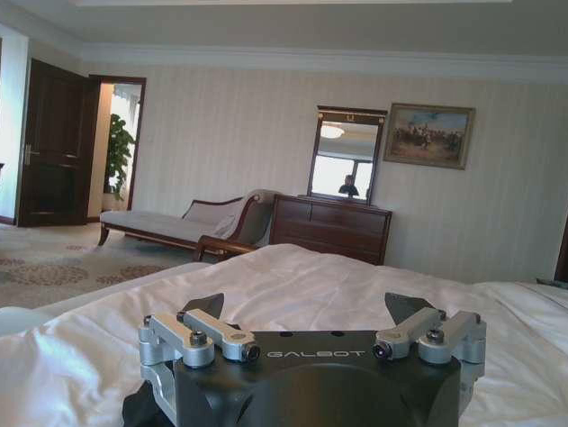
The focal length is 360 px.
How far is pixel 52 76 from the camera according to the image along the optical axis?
4.19m

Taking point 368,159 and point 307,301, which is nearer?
point 307,301

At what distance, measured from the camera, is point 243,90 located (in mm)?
3991

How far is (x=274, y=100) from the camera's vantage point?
389.4cm

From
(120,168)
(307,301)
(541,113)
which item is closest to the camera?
(307,301)

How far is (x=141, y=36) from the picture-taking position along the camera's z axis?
4.01 meters

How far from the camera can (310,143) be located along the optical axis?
380.0 cm

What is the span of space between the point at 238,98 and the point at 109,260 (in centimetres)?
218.0

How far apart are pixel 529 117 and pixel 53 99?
511.7 centimetres

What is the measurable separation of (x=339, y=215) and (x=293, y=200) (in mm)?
475

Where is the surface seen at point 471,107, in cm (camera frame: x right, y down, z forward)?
(177.1, -100.1, 334.5)

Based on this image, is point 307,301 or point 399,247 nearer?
point 307,301

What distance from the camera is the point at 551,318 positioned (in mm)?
1053

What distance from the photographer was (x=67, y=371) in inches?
21.38

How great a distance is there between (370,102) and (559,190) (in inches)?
74.82

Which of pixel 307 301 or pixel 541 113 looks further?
pixel 541 113

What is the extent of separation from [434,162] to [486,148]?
1.555 feet

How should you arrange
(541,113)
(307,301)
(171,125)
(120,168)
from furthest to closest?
(120,168), (171,125), (541,113), (307,301)

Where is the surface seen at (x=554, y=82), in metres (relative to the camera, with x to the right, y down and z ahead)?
(2.408, -1.168, 3.149)

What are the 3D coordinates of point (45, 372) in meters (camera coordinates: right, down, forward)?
(-0.364, 0.243, 0.536)

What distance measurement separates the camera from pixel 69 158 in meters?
4.54

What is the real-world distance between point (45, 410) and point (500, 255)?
12.102ft

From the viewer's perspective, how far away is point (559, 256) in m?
3.11
